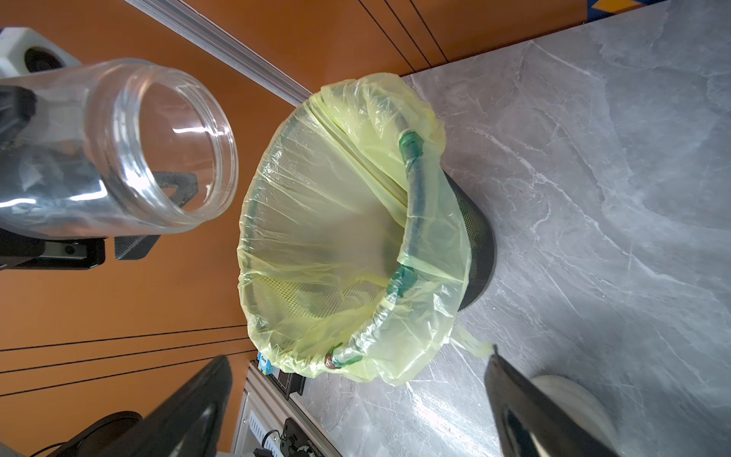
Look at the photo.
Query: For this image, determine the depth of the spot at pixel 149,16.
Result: Roughly 50.1 centimeters from the viewpoint.
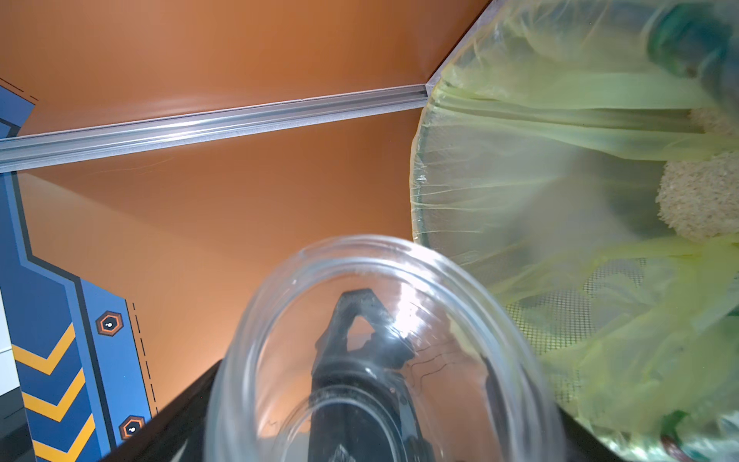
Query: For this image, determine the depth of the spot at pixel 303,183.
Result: Roughly 63.5 centimeters from the viewpoint.
